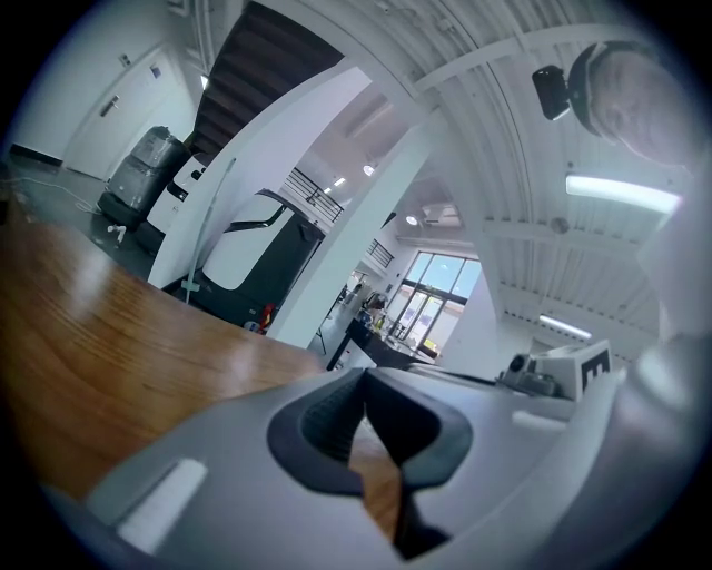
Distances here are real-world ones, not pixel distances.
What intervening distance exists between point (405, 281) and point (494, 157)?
255.46 inches

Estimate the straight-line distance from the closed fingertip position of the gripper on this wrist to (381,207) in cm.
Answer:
105.3

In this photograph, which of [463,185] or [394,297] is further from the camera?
[394,297]

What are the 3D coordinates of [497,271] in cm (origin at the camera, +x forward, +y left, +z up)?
(270.0, -267.1, 27.3)

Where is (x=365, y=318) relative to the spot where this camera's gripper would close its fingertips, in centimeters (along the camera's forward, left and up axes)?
(120.6, -4.1, -21.6)

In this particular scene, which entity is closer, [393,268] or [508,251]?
[508,251]

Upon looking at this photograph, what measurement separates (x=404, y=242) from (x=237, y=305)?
7.586 m

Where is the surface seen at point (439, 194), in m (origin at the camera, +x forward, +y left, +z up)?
(4.966, -2.729, 3.087)

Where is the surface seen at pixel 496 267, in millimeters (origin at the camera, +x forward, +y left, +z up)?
(2606, -2552, 325)

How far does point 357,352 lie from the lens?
4.384ft

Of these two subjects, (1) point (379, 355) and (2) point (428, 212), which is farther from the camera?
(2) point (428, 212)

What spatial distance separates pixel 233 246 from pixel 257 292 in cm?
37.4

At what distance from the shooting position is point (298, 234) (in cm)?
119.4

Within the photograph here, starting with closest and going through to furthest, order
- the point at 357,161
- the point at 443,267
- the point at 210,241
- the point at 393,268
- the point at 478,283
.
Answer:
the point at 210,241 → the point at 478,283 → the point at 357,161 → the point at 443,267 → the point at 393,268

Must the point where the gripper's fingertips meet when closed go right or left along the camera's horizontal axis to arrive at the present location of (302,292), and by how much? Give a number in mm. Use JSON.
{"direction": "left", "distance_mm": 323}

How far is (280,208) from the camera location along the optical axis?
110.9 centimetres

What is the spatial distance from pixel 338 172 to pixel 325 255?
683.7 centimetres

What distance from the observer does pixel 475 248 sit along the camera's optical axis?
2.255 m

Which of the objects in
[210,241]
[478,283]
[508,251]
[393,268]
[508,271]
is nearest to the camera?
[210,241]

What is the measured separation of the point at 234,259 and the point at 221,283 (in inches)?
7.54

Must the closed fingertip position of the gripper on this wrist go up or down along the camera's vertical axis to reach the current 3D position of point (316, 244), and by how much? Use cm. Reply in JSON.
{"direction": "up", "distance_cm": 37.3}

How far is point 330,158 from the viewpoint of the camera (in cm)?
561.8

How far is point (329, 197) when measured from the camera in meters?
6.223

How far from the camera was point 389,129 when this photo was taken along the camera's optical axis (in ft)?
12.969

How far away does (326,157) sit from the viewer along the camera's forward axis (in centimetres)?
555.6

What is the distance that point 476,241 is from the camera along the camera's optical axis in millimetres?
2147

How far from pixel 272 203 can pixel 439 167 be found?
5.371ft
